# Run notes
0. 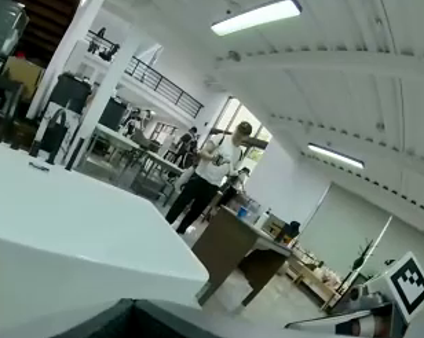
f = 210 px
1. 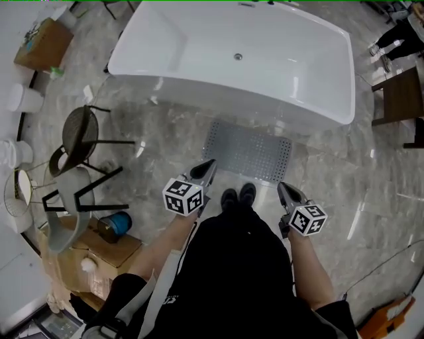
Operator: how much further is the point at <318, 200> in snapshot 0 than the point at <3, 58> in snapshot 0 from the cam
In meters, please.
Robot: about 3.69 m
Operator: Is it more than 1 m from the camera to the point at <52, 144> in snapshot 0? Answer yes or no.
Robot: yes
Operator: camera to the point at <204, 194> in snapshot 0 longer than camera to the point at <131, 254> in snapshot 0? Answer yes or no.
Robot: yes
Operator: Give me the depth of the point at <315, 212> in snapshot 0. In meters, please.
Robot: about 5.67 m
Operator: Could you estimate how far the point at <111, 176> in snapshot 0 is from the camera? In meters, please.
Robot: about 3.32 m
